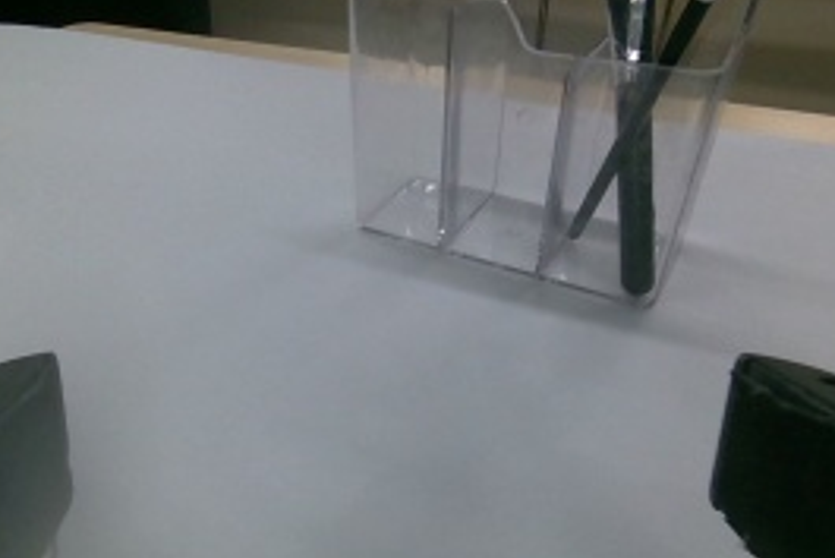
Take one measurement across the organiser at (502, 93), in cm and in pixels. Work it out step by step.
Actual size ≈ 12.5 cm
Edge pixels: (354, 114), (709, 139)
Apparent size = √((709 − 354)² + (139 − 114)²) = 356 px
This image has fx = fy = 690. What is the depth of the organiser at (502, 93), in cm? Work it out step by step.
Distance = focal length × actual size ÷ apparent size = 690 × 12.5 ÷ 356 = 24.2 cm
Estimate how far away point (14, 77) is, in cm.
50.8
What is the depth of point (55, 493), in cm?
8.4
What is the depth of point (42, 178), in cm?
36.6
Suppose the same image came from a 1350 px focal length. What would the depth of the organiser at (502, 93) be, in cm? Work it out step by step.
Distance = focal length × actual size ÷ apparent size = 1350 × 12.5 ÷ 356 = 47.4 cm
